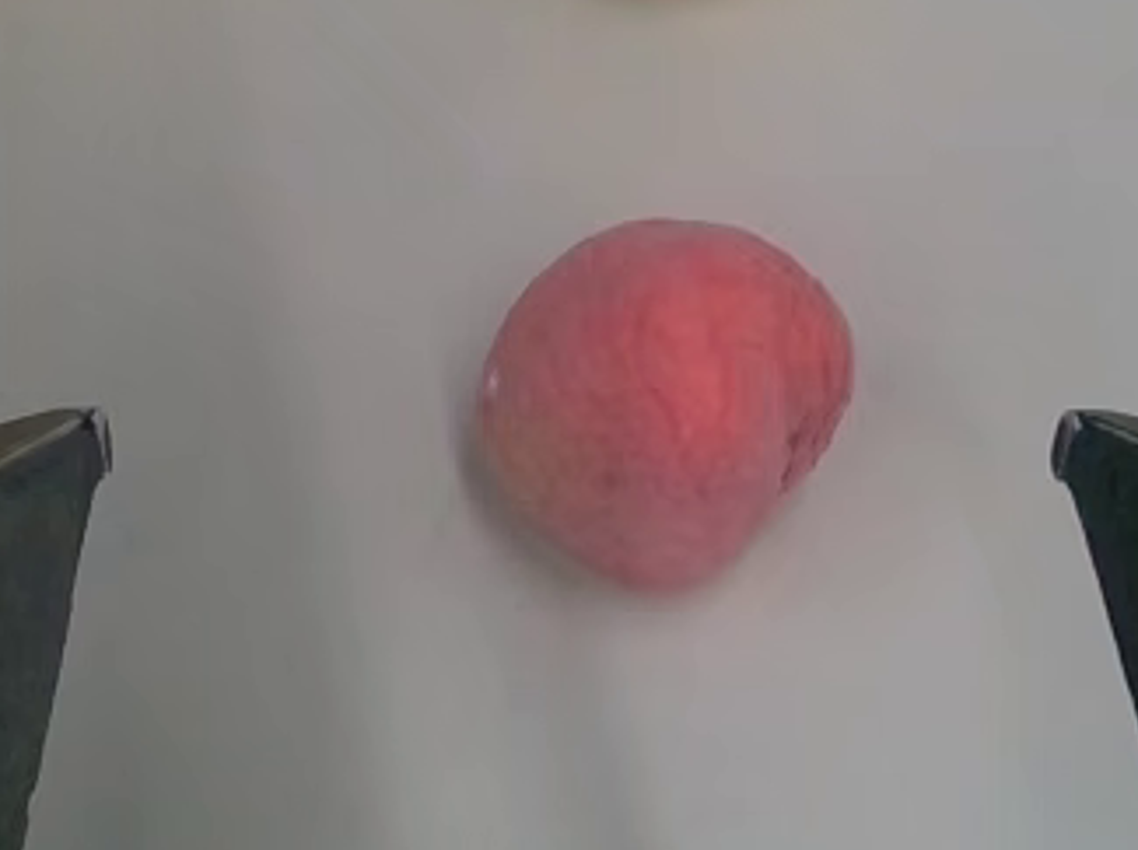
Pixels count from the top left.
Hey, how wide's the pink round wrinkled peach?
52 millimetres
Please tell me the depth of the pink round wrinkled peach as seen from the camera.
203 millimetres
